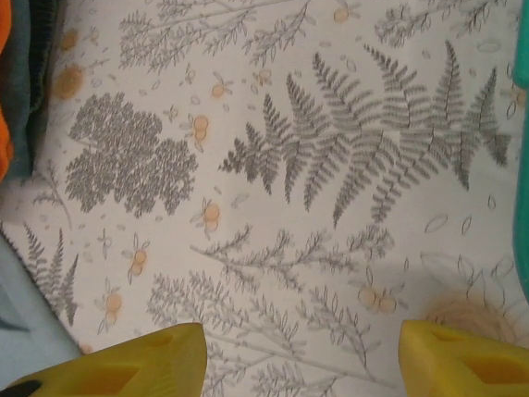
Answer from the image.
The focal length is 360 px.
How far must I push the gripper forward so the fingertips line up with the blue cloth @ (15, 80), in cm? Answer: Estimated 20.8 cm.
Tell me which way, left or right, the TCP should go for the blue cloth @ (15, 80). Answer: My answer: left.
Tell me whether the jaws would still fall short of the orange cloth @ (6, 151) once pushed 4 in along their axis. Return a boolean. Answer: true
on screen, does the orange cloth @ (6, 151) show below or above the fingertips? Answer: In the image, the orange cloth @ (6, 151) is above the fingertips.
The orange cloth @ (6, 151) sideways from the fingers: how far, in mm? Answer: Looks like 209 mm left.
